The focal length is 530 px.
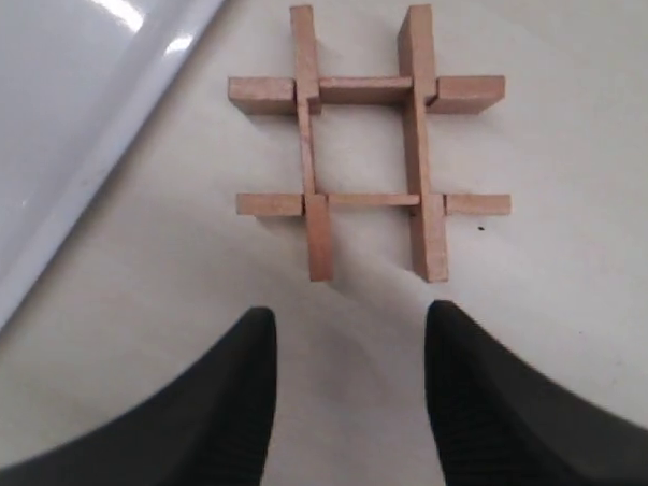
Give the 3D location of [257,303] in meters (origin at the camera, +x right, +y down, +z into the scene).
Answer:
(-0.021, 0.019, 0.170)

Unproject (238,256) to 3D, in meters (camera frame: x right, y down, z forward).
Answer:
(-0.027, 0.004, 0.169)

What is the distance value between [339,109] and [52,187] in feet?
0.31

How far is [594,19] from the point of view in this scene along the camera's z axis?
16.3 centimetres

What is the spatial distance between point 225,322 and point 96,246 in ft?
0.15

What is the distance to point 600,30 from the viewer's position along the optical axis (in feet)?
0.53

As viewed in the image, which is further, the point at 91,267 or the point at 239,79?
the point at 91,267

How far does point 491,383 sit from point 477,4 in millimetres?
127

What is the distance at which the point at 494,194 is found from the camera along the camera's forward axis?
0.17m

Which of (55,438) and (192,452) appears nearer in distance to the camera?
(192,452)

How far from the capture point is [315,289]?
0.556ft

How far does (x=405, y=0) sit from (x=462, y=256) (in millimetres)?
82

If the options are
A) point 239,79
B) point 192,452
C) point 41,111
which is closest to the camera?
point 192,452

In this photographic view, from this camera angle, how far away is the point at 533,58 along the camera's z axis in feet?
0.54

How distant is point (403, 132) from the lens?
0.17 m

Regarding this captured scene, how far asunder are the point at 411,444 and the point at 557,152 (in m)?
0.10

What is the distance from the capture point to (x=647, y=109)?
0.540 feet

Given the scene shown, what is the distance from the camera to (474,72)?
0.16 metres

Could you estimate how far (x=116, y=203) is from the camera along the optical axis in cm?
16.7

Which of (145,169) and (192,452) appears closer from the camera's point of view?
(192,452)

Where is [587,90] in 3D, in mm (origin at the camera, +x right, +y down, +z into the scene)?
(82, -48, 164)

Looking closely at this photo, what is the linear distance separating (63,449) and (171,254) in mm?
107

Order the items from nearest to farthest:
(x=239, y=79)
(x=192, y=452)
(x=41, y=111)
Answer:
(x=192, y=452) → (x=239, y=79) → (x=41, y=111)
